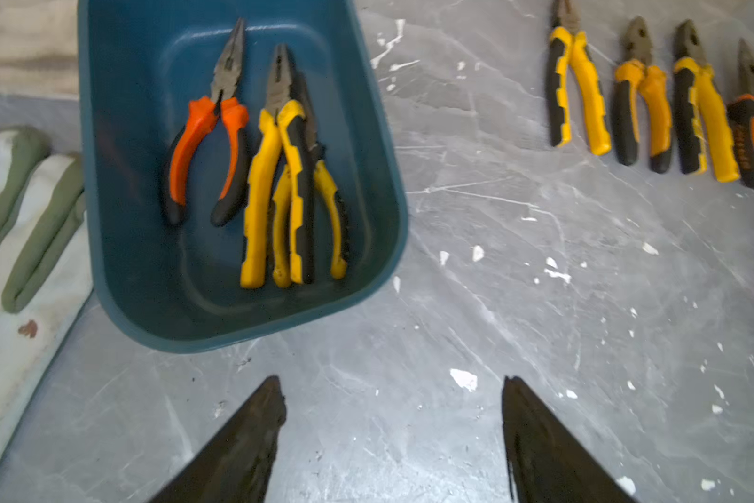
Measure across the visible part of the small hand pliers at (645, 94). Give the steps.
Physical size: about 5.3 cm
Endpoints: (613, 93), (666, 95)
Size in pixels = sqrt((666 - 613)^2 + (95 - 93)^2) = 53 px
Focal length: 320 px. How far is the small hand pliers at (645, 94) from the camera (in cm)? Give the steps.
Depth = focal length * physical size / size in pixels = 320 * 5.3 / 53 = 32.0 cm
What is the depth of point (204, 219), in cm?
22.6
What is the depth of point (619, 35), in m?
0.35
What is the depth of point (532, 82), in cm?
31.1
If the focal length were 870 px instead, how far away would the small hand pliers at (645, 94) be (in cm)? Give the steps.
Depth = focal length * physical size / size in pixels = 870 * 5.3 / 53 = 87.0 cm
